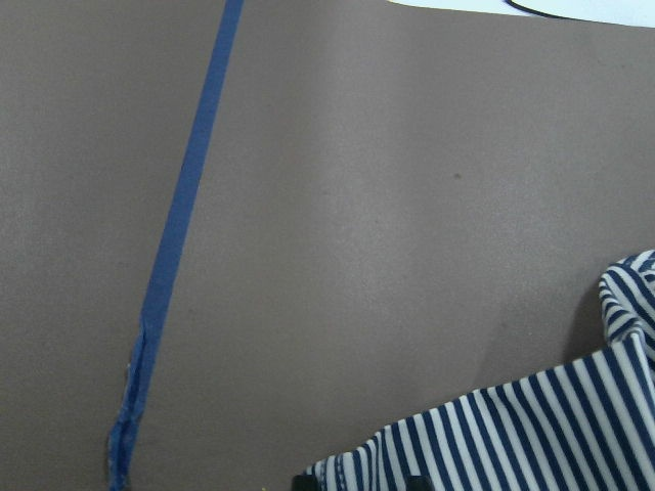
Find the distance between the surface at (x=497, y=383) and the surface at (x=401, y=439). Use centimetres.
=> 4.2 cm
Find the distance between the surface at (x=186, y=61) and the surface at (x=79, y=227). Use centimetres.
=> 10.4 cm
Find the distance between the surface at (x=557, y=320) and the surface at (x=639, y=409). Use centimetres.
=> 4.3 cm
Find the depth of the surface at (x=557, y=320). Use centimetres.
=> Roughly 18.9 cm from the viewpoint.
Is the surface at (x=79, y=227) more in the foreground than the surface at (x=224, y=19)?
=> yes
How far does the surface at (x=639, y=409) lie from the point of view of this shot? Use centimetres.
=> It's about 15.7 cm away.
